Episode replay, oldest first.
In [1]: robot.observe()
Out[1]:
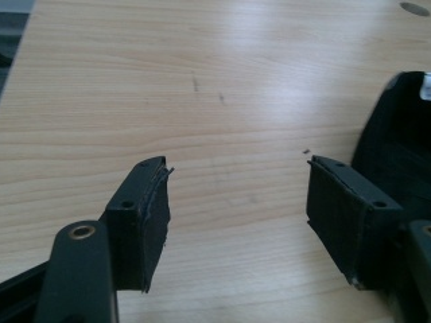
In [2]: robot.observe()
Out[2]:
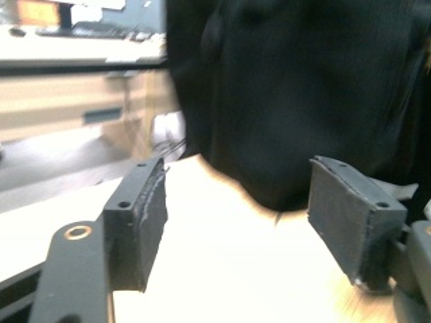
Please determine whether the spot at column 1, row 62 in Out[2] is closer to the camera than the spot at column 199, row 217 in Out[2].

no

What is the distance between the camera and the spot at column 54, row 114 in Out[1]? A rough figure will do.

I'd estimate 21 centimetres.

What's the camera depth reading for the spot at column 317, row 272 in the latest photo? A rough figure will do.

44 centimetres, roughly.

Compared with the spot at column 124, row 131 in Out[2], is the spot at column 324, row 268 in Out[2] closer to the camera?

yes

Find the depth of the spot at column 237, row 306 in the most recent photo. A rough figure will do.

Somewhere near 37 centimetres.

